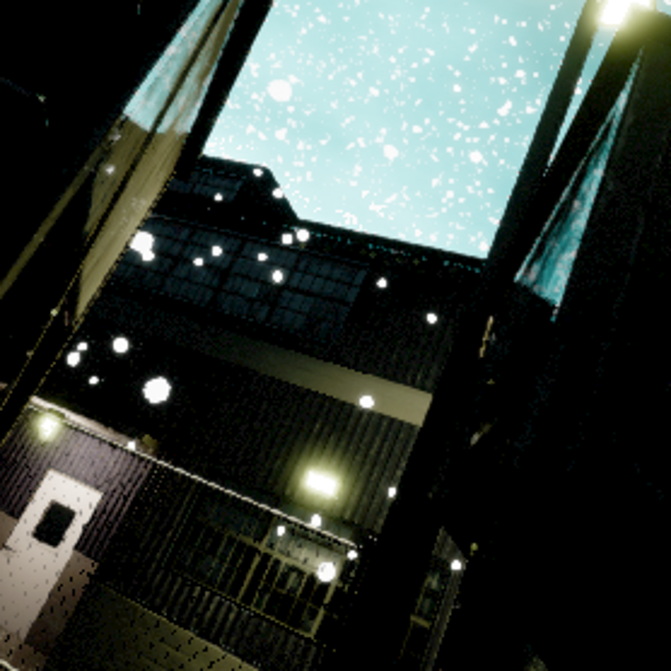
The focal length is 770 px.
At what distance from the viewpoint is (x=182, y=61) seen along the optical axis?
2.19 metres

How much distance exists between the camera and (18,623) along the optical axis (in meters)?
15.1

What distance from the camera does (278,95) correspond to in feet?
10.9

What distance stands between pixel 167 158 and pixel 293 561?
872cm

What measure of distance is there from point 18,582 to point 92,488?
6.13 ft

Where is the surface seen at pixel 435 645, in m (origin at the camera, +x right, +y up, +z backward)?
(1.27, -3.63, -10.22)

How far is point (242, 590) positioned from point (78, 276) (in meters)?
9.32

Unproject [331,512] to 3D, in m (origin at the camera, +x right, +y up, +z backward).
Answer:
(0.00, -2.32, -11.41)

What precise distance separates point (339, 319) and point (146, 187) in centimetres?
938

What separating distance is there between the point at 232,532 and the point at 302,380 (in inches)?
91.1

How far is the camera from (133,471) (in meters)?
15.4

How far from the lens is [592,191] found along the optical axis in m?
2.00

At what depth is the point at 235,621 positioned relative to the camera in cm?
1135

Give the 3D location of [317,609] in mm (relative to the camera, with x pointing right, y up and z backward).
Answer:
(-177, -3443, -11124)

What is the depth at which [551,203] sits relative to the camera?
10.2 feet

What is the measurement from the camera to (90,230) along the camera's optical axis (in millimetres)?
2535

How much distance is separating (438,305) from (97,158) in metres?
10.5

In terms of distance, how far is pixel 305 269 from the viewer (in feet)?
44.3
